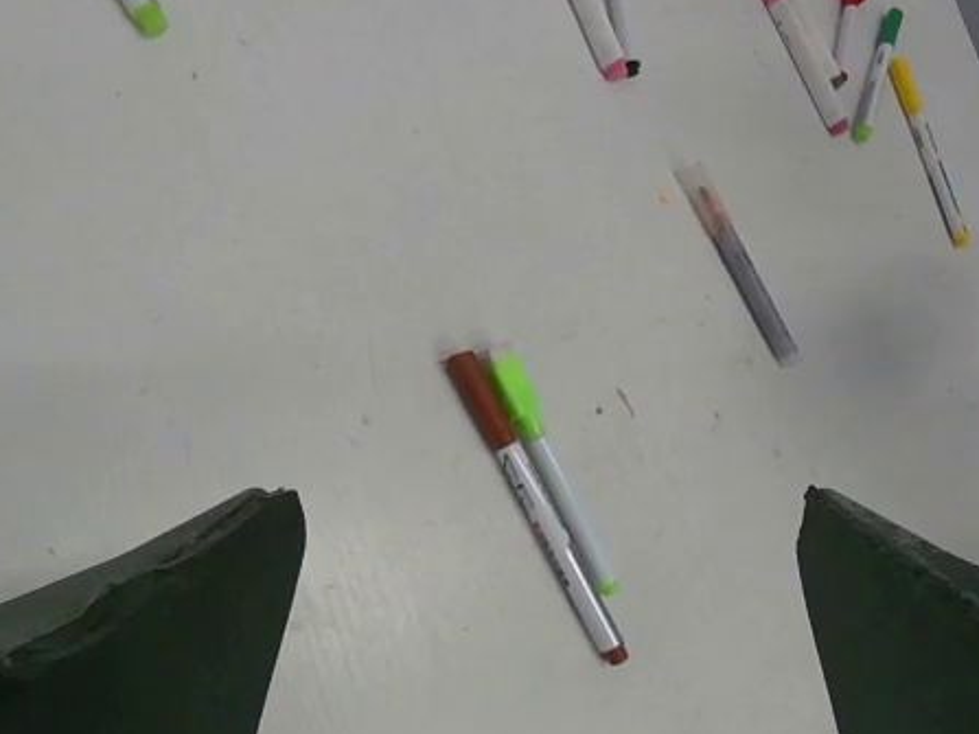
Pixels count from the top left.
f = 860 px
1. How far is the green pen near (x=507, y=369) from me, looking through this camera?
Maybe 35 centimeters.
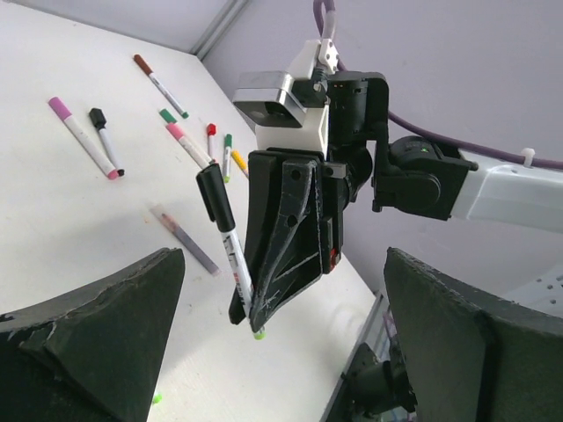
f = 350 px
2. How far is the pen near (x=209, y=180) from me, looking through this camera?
Maybe 19 centimeters.
